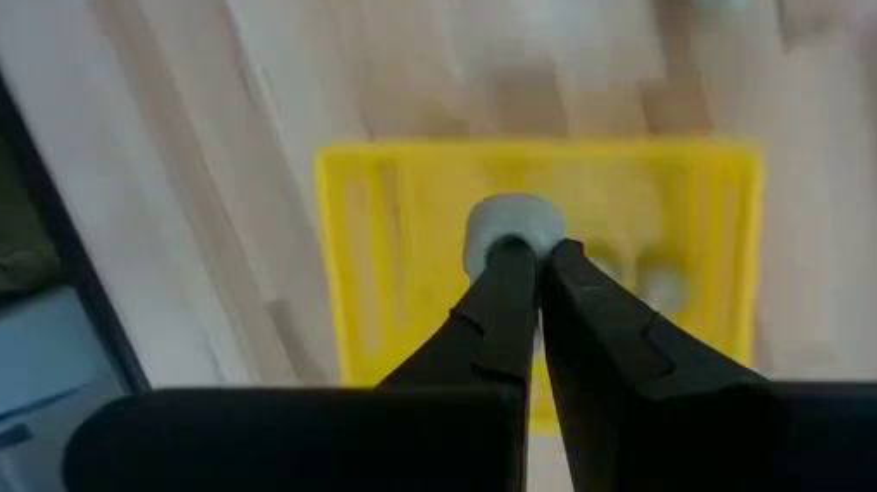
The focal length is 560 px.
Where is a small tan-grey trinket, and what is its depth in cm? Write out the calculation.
Position in the image: (511, 230)
Edges: (467, 244), (559, 213)
Span in the image = √((559 − 467)² + (244 − 213)²) = 97 px
True span ≈ 1.9 cm
Depth = focal length × true span ÷ span in the image = 560 × 1.9 ÷ 97 = 11.0 cm
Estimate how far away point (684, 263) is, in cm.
23.3
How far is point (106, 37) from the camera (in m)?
0.271
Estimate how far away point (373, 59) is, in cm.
24.7
